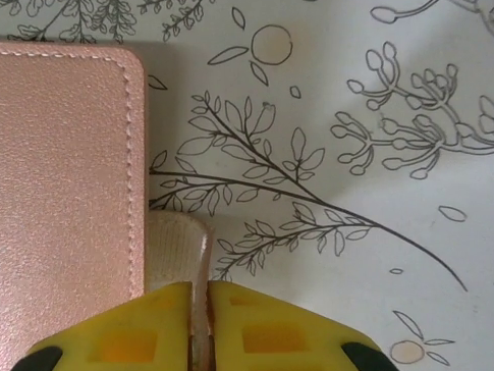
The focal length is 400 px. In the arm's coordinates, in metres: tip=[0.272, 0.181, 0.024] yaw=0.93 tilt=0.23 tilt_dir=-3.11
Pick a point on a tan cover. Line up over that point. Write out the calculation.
Tan cover: at (21, 135)
Where the gripper would land: (207, 268)
Offset right in the image ≈ -0.038 m
Offset up in the image ≈ 0.040 m
Image right, in the arm's axes = (cos(yaw), sin(yaw)) = (cos(0.93), sin(0.93)) = (0.598, 0.802)
Image up, in the arm's axes = (-sin(yaw), cos(yaw)) = (-0.802, 0.598)
Move = offset right · image right + offset up · image up = -0.038 · (0.598, 0.802) + 0.040 · (-0.802, 0.598) = (-0.055, -0.007) m
New position = tip + move = (0.272, 0.181) + (-0.055, -0.007) = (0.217, 0.174) m
Length of the move = √((-0.055)² + (-0.007)²) = 0.055 m
Already lined up (within 0.02 m)? 0.055 ≥ 0.02, so no
